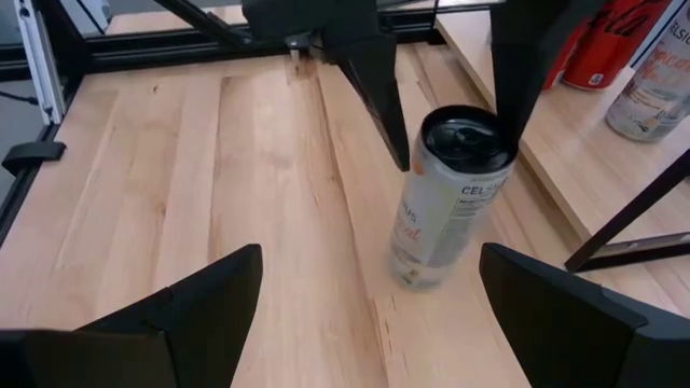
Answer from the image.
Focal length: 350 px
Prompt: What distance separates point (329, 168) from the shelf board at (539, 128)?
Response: 22.8 centimetres

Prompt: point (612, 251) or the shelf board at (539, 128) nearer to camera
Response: point (612, 251)

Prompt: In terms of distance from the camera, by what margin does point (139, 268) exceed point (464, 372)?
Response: 5.3 centimetres

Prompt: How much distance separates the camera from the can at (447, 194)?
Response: 19.7 centimetres

